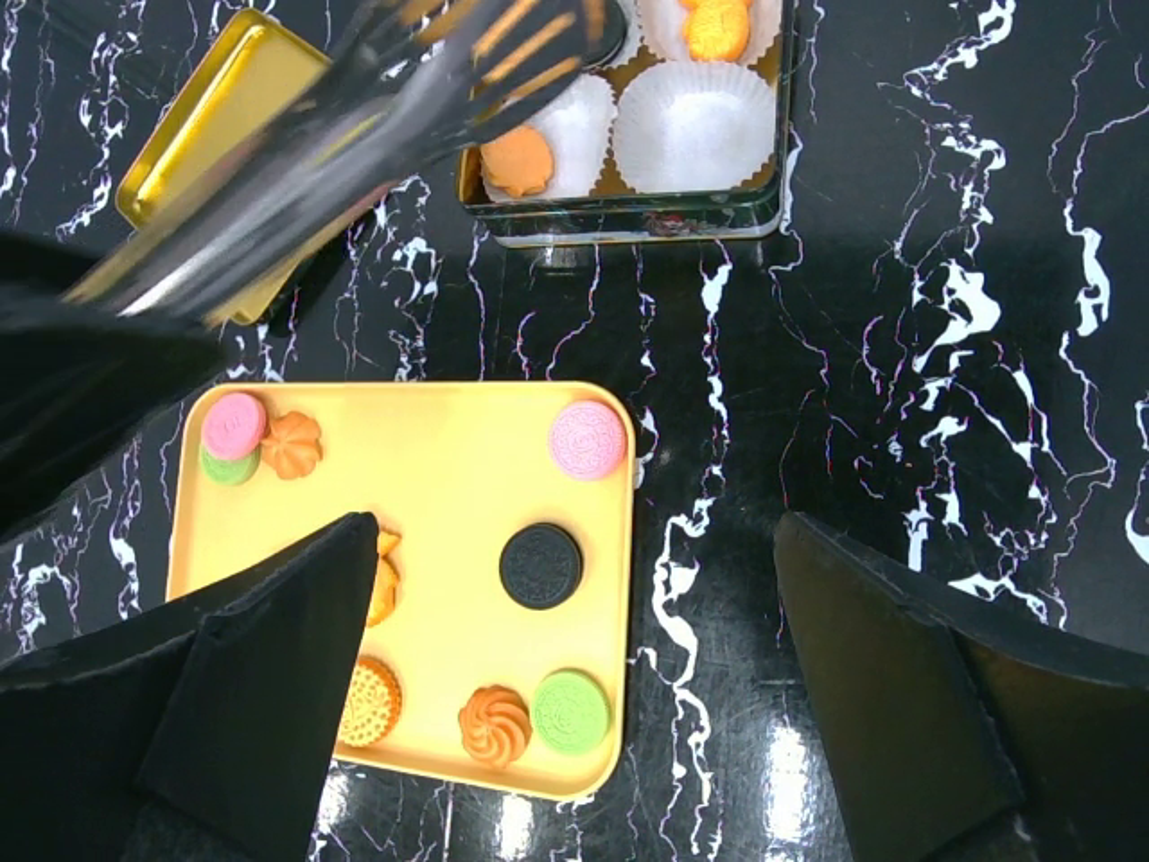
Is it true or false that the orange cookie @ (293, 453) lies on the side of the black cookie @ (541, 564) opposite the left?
False
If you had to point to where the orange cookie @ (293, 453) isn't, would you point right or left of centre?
Right
